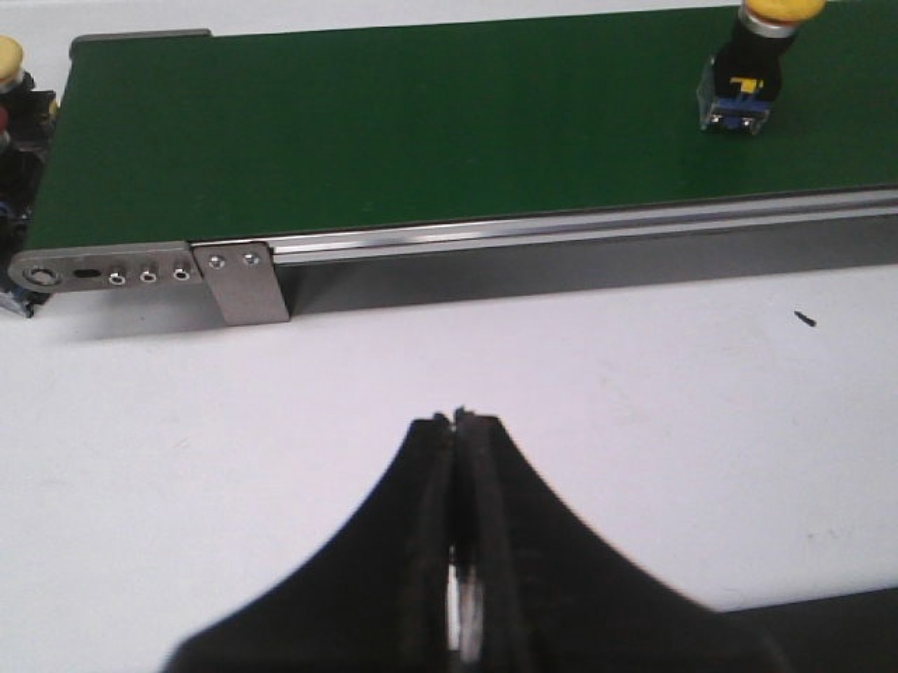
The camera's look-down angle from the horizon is 60°.
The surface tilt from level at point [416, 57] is 1°.
